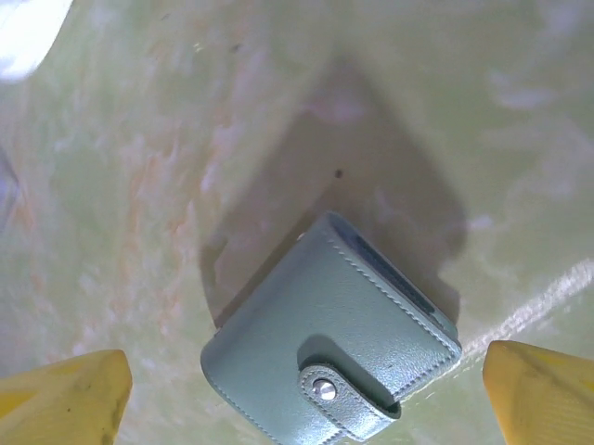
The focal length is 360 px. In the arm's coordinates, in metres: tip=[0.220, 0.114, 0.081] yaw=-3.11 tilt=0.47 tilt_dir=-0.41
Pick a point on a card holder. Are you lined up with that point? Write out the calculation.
Card holder: at (316, 357)
Spot straight below the gripper: (360, 290)
Gap right in the picture ≈ -0.018 m
Gap up in the picture ≈ -0.032 m
Picture right, in the arm's axes = (cos(yaw), sin(yaw)) = (cos(-3.11), sin(-3.11)) = (-1.000, -0.032)
Picture up, in the arm's axes = (-sin(yaw), cos(yaw)) = (0.032, -1.000)
Move = gap right × picture right + gap up × picture up = -0.018 × (-1.000, -0.032) + (-0.032) × (0.032, -1.000) = (0.017, 0.033) m
New position = tip + move = (0.220, 0.114) + (0.017, 0.033) = (0.237, 0.147) m
Length of the move = √(0.017² + 0.033²) = 0.037 m
Lined up (within 0.02 m)? 0.037 ≥ 0.02, so no
